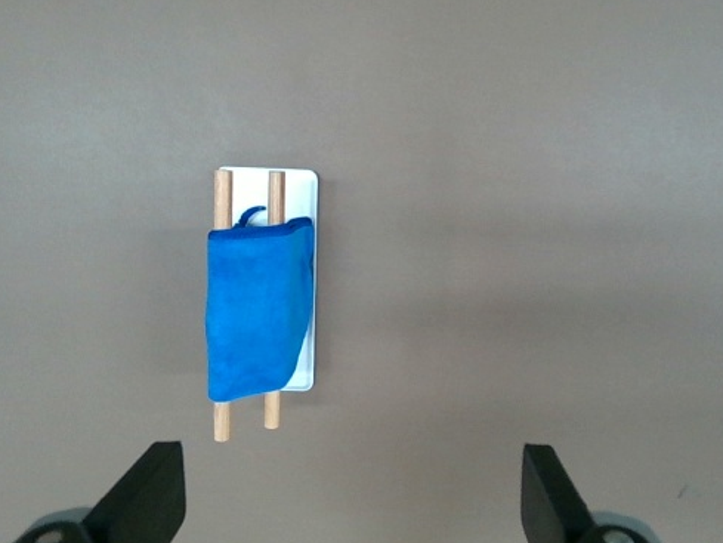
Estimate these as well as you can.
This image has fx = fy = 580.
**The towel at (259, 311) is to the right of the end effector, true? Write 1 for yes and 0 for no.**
0

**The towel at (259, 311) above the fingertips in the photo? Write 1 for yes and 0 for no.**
1

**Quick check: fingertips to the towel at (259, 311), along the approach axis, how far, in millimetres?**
about 338 mm

